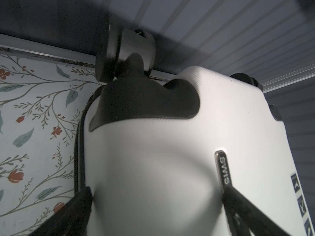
Q: What depth would a depth sensor at the camera report for the spot at pixel 56,200?
(a) 41 centimeters
(b) 21 centimeters
(c) 10 centimeters
(d) 5 centimeters
A: b
Q: Please tell me the depth of the spot at pixel 47,43 as seen from the camera.
(a) 44 centimeters
(b) 26 centimeters
A: b
Q: Distance of the spot at pixel 14,125 relative to the spot at pixel 47,43?
(a) 16 centimeters
(b) 5 centimeters
(c) 28 centimeters
(d) 9 centimeters
A: a
Q: Of the spot at pixel 11,180 and the spot at pixel 71,91, which lies nearer to the camera?
(a) the spot at pixel 71,91
(b) the spot at pixel 11,180
A: b
Q: I want to know how far the spot at pixel 24,102 is from the camera.
(a) 12 centimeters
(b) 63 centimeters
(c) 21 centimeters
(d) 36 centimeters
A: c
Q: What is the depth value of the spot at pixel 122,10?
(a) 37 centimeters
(b) 60 centimeters
(c) 22 centimeters
(d) 13 centimeters
A: c
Q: Give me the depth of the spot at pixel 14,125.
(a) 36 centimeters
(b) 11 centimeters
(c) 20 centimeters
(d) 65 centimeters
A: c
Q: How far is the spot at pixel 24,102 from the spot at pixel 71,91?
(a) 7 centimeters
(b) 5 centimeters
(c) 10 centimeters
A: a
